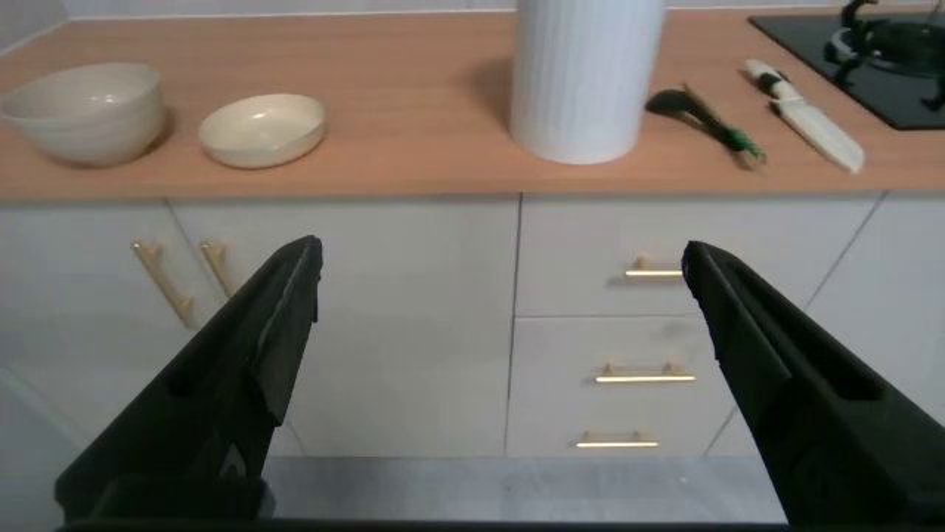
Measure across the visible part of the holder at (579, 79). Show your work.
Real size ≈ 13.8 cm
Edge pixels: (512, 76), (648, 84)
Size in the image = √((648 − 512)² + (84 − 76)²) = 136 px
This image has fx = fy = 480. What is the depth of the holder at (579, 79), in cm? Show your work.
Distance from the camera = focal length × real size ÷ size in the image = 480 × 13.8 ÷ 136 = 48.7 cm
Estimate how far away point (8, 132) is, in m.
0.577
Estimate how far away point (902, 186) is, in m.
0.502
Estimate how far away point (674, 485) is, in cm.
100.5
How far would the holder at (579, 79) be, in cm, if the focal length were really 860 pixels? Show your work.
Distance from the camera = focal length × real size ÷ size in the image = 860 × 13.8 ÷ 136 = 87.3 cm
